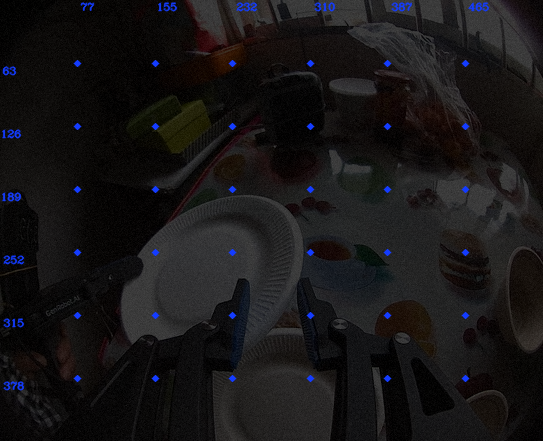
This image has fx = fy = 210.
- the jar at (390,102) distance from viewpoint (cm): 25.6
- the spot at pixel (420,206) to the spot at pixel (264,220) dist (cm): 22.4
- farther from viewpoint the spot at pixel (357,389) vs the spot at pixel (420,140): spot at pixel (420,140)
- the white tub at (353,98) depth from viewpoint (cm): 31.1
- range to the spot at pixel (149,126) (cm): 39.9
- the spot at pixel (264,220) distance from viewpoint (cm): 16.6
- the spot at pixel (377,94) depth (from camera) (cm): 26.8
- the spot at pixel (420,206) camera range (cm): 23.3
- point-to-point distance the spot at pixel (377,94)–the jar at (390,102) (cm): 2.9
